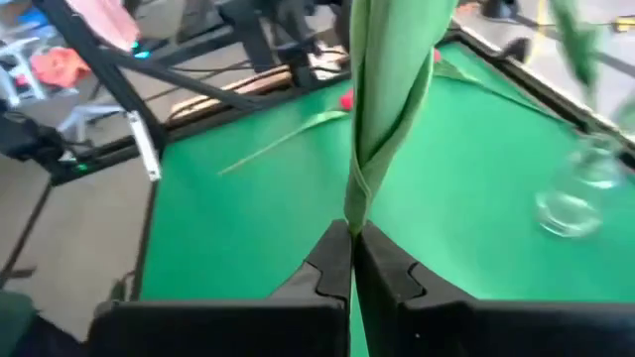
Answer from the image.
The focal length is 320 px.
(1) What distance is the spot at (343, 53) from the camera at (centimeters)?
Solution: about 81.1 cm
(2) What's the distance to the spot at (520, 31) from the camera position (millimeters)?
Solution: about 2356 mm
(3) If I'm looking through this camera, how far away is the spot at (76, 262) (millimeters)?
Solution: about 1647 mm
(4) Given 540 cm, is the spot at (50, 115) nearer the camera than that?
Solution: yes
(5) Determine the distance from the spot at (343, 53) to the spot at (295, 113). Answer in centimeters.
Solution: about 22.7 cm
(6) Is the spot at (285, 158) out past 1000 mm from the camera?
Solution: no
